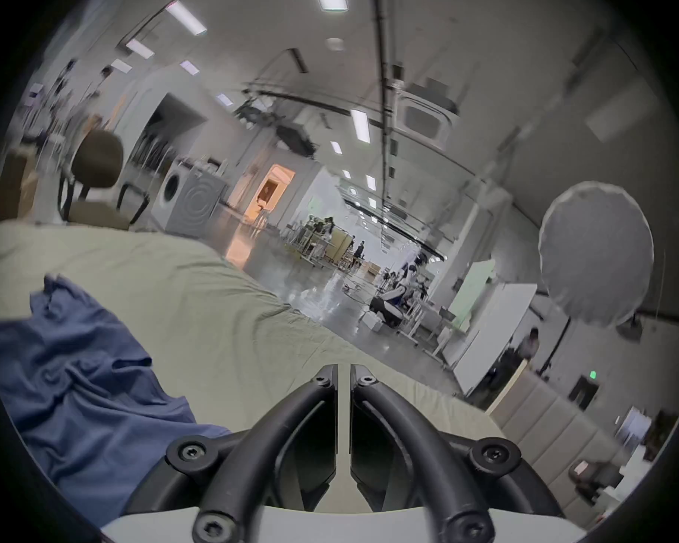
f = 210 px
Q1. What depth would a depth sensor at the camera report for the spot at pixel (474,334)? Round it.
A1. roughly 3.0 m

Q2. distance camera the spot at pixel (271,185)
Round it.
A2. roughly 7.2 m

Q3. how far away is the spot at pixel (361,304) from the camera in this shot
Round it.
A3. roughly 4.5 m

Q4. Please compare the spot at pixel (247,198) and the spot at pixel (171,233) and say which is nearer to the camera.
A4. the spot at pixel (171,233)

Q5. Camera-to-spot at pixel (289,349) range? Round it.
A5. roughly 0.7 m

